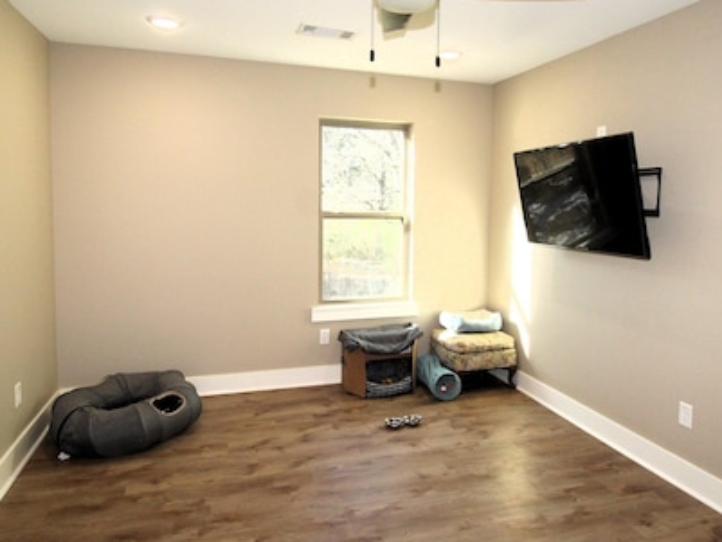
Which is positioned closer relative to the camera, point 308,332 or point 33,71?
point 33,71

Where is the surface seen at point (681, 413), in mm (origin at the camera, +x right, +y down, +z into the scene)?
(1756, 773, 2704)

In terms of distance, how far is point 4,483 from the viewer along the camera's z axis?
8.99 ft

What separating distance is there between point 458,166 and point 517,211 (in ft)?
2.19

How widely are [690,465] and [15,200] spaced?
13.0ft

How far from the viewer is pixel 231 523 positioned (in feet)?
8.11

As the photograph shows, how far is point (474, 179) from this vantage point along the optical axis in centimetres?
442

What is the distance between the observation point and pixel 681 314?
2.67m

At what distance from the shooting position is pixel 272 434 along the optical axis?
11.1 ft

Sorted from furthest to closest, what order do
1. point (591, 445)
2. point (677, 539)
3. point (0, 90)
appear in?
point (591, 445), point (0, 90), point (677, 539)

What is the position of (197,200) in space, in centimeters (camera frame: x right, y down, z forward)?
(-122, -54, 387)

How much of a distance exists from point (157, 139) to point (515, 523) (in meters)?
3.37

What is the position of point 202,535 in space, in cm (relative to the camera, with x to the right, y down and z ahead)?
(-71, 120, 239)

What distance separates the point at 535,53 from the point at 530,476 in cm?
275

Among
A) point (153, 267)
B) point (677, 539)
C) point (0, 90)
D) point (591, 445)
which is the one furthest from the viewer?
point (153, 267)

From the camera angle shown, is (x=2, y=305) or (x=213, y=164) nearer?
(x=2, y=305)

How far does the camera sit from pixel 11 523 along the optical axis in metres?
2.49

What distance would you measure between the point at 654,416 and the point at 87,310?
12.5 feet

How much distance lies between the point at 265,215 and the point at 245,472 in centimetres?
192

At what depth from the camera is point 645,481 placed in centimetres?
277

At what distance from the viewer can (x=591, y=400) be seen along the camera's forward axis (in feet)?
11.1

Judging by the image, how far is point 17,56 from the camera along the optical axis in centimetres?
293

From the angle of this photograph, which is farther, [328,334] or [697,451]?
[328,334]
